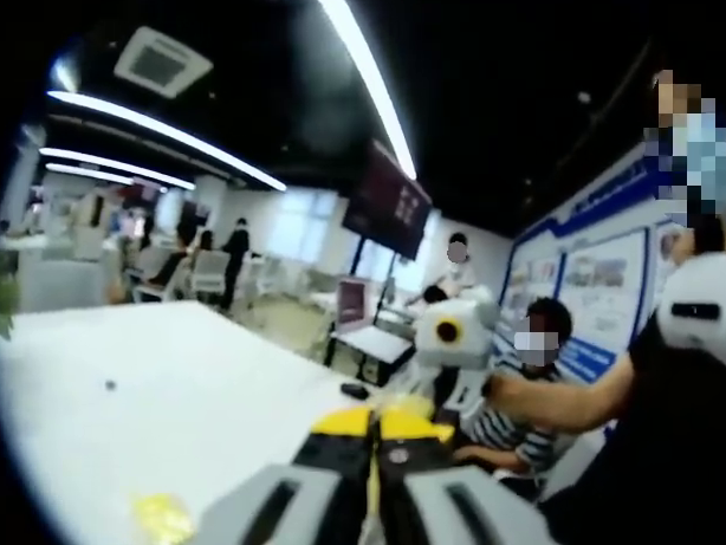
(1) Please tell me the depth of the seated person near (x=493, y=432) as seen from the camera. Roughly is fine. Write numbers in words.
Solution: seventy-one centimetres
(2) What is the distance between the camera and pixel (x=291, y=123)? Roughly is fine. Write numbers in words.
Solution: three hundred centimetres
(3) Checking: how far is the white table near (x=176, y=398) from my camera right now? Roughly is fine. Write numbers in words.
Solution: forty-one centimetres
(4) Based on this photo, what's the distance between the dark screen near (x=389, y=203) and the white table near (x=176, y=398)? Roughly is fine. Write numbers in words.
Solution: ninety-eight centimetres
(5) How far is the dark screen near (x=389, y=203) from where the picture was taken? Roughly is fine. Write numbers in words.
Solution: ninety-eight centimetres
